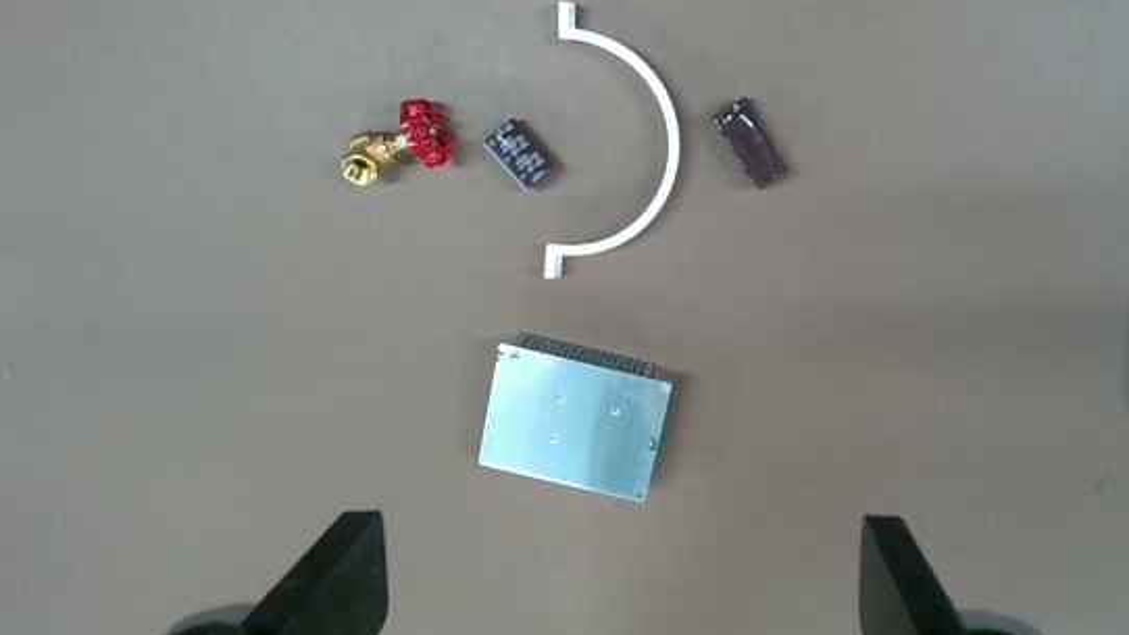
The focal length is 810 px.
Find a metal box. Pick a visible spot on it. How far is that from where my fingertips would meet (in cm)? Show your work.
Where the fingertips would meet: at (622, 559), depth ≈ 16.4 cm
Metal box: at (575, 413), depth ≈ 59.7 cm
Forward = object depth - fingertip depth = 59.7 - 16.4 = 43.3 cm
Right of the fingertips ≈ -6.2 cm
Down from the fingertips ≈ 5.5 cm
Total distance = sqrt(forward^2 + right^2 + down^2) = sqrt(43.3^2 + (-6.2)^2 + 5.5^2) = 44.1 cm
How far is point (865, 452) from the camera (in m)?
0.633
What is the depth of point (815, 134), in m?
0.591
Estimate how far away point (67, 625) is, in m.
0.691
